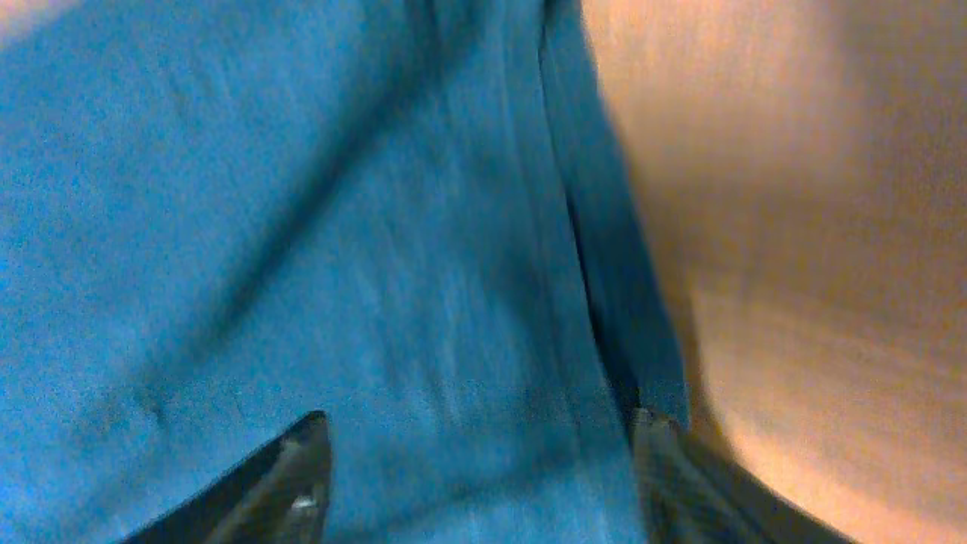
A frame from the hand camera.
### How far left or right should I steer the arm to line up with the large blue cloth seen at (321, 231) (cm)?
Close to 6.1 centimeters left.

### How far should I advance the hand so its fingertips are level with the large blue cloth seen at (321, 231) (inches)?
Around 4.1 inches to go.

